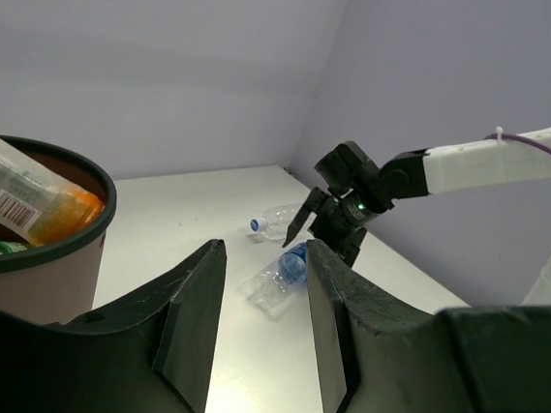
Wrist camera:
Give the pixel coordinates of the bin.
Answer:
34,257
